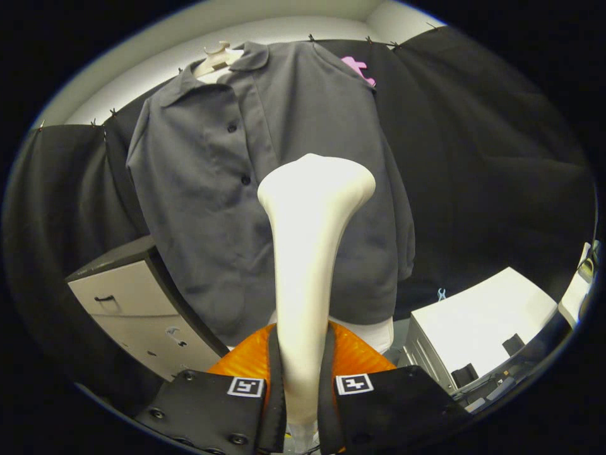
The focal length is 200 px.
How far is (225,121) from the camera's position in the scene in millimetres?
270

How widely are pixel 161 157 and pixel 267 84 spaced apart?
235 mm

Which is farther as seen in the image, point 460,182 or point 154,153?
point 460,182

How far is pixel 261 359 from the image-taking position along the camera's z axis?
8.1 cm

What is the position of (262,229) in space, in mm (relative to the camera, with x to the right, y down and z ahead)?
(-62, 3, 306)

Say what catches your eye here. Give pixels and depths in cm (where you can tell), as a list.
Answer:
- white form [378,332]: 32.3 cm
- cream garment steamer [305,253]: 11.7 cm
- dark grey button-up shirt [220,189]: 29.7 cm
- pale hanger [215,58]
- pale drawer cabinet [135,309]

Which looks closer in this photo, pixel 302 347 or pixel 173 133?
pixel 302 347

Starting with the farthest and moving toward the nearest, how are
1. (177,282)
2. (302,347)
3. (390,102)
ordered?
(390,102)
(177,282)
(302,347)

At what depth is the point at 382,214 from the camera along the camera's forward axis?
0.297m

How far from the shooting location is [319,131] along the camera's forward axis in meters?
0.275

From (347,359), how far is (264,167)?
29.2 centimetres

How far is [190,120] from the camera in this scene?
266 millimetres

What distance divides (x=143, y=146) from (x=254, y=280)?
1.186 feet

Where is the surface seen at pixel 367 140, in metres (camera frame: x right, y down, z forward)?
(0.094, -0.146, 0.261)

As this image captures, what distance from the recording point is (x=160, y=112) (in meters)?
0.260

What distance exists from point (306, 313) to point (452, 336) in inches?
26.80

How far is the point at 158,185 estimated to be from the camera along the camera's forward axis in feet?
0.922

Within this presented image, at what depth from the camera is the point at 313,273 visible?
114mm
